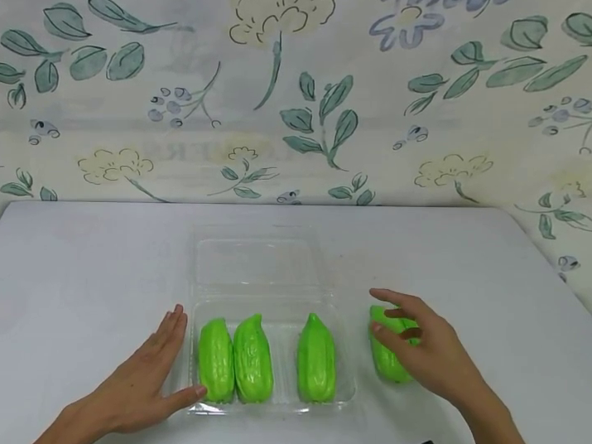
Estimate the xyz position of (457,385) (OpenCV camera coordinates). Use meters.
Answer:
(0.151, 0.175, 0.420)

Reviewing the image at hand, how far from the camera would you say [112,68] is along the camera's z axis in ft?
1.649

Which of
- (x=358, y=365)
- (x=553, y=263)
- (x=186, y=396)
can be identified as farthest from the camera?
(x=553, y=263)

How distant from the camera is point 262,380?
19.01 inches

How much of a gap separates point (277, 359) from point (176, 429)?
6.32 inches

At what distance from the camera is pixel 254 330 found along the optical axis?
0.532 meters

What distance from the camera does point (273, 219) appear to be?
0.768 meters

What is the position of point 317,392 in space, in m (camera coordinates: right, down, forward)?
(0.024, 0.228, 0.494)

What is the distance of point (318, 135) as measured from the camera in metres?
0.673

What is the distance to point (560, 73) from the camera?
2.030 ft

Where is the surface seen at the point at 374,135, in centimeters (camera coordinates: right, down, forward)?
(12.9, -16.2, 69.7)

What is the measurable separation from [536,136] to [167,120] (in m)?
0.596

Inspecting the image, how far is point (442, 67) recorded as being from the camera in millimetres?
609

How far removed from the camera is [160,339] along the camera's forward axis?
0.479m

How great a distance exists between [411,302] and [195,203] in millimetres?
446

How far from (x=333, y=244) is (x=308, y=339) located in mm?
238

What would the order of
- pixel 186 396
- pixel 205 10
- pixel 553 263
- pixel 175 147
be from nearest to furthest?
pixel 186 396
pixel 205 10
pixel 175 147
pixel 553 263

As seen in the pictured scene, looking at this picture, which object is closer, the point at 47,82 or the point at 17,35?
the point at 17,35

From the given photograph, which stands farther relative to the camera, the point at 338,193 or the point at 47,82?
the point at 338,193

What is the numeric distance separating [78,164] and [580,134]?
811 mm

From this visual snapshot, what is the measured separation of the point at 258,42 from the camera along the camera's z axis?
0.520 meters

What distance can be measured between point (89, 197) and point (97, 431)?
1.547ft

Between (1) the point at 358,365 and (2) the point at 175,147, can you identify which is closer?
(1) the point at 358,365
